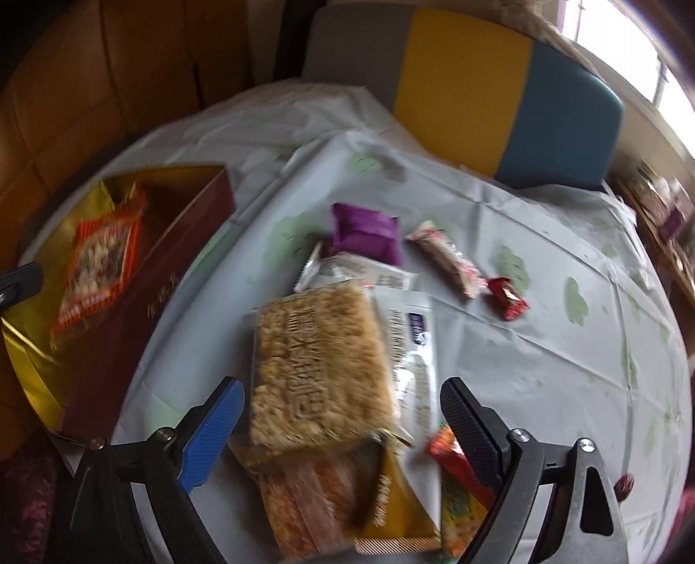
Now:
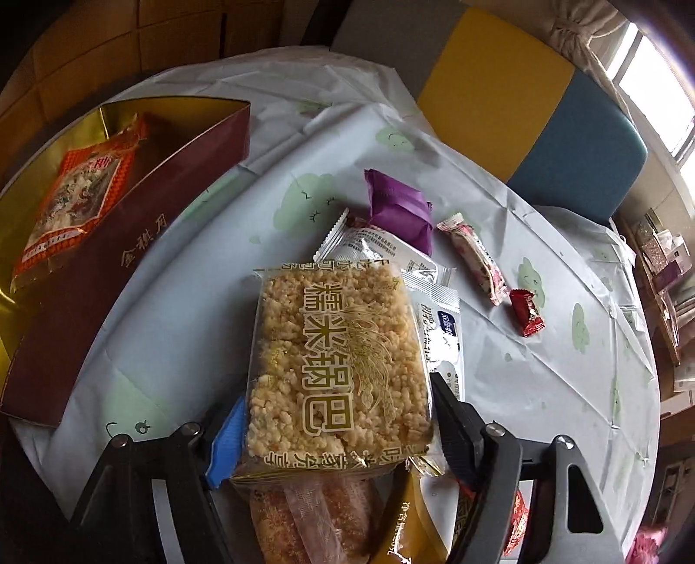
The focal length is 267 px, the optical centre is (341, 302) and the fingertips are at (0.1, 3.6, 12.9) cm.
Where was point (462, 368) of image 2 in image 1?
[435, 359]
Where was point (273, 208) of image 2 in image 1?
[262, 252]
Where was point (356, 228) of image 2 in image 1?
[328, 257]
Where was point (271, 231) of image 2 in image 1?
[262, 271]
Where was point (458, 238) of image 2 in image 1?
[426, 244]
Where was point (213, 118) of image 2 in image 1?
[198, 183]
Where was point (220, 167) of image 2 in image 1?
[214, 225]
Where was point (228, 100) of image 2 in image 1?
[206, 167]
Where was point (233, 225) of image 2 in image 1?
[231, 272]
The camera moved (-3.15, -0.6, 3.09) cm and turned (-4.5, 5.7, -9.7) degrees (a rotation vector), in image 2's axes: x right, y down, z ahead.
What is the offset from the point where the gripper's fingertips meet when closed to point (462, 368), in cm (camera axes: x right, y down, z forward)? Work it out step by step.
Same point in image 1: (435, 359)
Lens distortion: too large to triangulate
Estimated depth ≈ 13.5 cm
Right of the camera ≈ 6.8 cm
Down from the camera ≈ 3.7 cm
Offset = (right, down, depth) − fingertips = (6.8, 3.7, 13.5) − (0.1, 3.6, 12.9) = (6.7, 0.1, 0.6) cm
Is that point where the fingertips would close? no
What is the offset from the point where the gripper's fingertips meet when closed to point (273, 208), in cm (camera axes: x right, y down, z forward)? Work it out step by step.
Same point in image 1: (262, 252)
Lens distortion: small
Without the rotation = (262, 252) rotated by (4.5, -5.7, 9.7) degrees = (242, 212)
Parallax in x = 242 − 273 = -31 px
Pixels from centre = 242 − 341 = -99 px
Depth = (focal length × move right − pixels from centre × move ahead) / parallax = (267 × (-3.15) − (-99) × 3.09) / (-31) = (-841.05 − (-305.91)) / (-31) = -535.14 / (-31) = 17.3 cm
Right of the camera ≈ -4.7 cm
Down from the camera ≈ -6.6 cm
Offset = (right, down, depth) − fingertips = (-4.7, -6.6, 17.3) − (0.1, 3.6, 12.9) = (-4.8, -10.2, 4.4) cm
Is that point where the fingertips would close? no
